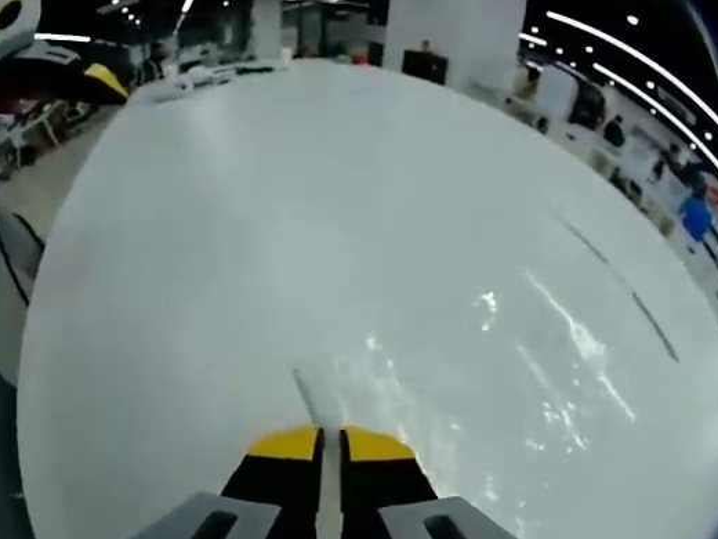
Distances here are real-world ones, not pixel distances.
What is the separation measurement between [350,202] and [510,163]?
0.345m

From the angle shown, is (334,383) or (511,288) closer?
(334,383)

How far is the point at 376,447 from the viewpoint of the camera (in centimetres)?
8.5

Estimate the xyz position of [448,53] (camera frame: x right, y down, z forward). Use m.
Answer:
(0.785, -1.780, 1.842)

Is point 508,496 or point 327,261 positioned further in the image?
point 327,261

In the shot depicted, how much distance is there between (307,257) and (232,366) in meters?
0.092

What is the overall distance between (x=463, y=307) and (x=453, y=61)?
252.1cm

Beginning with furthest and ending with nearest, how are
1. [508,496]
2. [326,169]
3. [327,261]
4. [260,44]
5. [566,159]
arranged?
[260,44], [566,159], [326,169], [327,261], [508,496]

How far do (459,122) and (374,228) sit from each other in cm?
48.8

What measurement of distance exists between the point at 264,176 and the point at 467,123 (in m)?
0.519

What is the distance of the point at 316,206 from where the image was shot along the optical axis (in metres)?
0.245

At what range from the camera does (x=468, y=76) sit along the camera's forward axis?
1903 mm

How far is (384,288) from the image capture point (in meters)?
0.192

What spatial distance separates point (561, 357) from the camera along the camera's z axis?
17.1 centimetres

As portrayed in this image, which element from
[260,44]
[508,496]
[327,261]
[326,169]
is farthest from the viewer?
[260,44]

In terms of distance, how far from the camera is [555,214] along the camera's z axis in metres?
0.330

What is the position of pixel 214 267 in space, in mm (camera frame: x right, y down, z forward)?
(-98, -2, 182)

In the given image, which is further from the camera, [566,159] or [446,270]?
[566,159]

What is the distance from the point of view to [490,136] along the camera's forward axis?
0.541 meters

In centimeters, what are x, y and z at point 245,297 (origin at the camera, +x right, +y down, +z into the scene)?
(-7.0, 1.7, 16.9)

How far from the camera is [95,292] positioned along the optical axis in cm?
14.7

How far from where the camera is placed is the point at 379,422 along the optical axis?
0.130 m

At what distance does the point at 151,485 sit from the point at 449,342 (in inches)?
7.26
